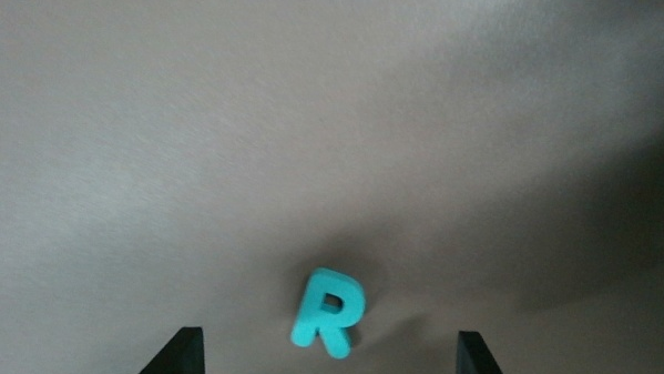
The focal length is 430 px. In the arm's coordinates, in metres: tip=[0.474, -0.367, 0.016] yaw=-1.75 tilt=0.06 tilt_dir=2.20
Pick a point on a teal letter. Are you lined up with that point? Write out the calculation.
Teal letter: at (322, 317)
Going straight down, the gripper lands at: (335, 333)
Offset right in the picture ≈ -0.005 m
Offset up in the picture ≈ 0.007 m
Picture right, in the arm's axes = (cos(yaw), sin(yaw)) = (cos(-1.75), sin(-1.75)) = (-0.178, -0.984)
Picture up, in the arm's axes = (-sin(yaw), cos(yaw)) = (0.984, -0.178)
Move = offset right * picture right + offset up * picture up = -0.005 * (-0.178, -0.984) + 0.007 * (0.984, -0.178) = (0.008, 0.004) m
Goal = tip + move = (0.474, -0.367) + (0.008, 0.004) = (0.482, -0.363) m
Distance to move = sqrt(0.008^2 + 0.004^2) = 0.009 m
Lined up (within 0.02 m)? 0.009 < 0.02, so yes
